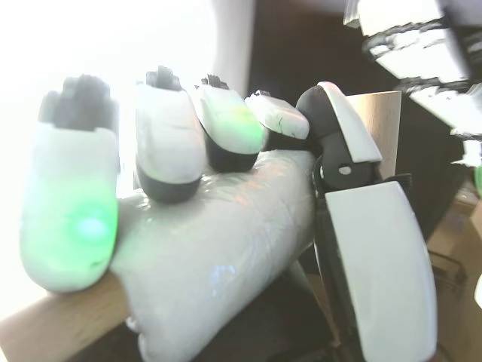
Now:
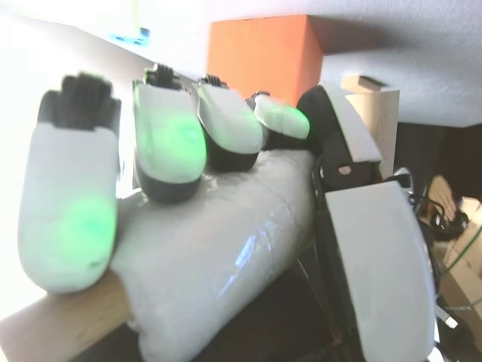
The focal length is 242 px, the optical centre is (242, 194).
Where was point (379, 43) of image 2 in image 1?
out of view
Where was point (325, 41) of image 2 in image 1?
out of view
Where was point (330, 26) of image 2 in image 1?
out of view
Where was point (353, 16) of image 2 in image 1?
out of view
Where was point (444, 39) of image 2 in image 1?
out of view
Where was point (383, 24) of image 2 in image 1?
out of view
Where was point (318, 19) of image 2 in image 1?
out of view
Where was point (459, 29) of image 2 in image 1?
out of view
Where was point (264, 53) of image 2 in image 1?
out of view
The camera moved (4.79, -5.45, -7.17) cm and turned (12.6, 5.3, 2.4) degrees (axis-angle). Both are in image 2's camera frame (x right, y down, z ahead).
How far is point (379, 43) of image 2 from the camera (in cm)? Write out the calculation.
Same point in image 1: out of view, so can't triangulate
Depth ≈ 22.2 cm
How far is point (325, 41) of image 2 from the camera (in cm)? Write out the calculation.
Same point in image 1: out of view, so can't triangulate
Depth ≈ 23.3 cm
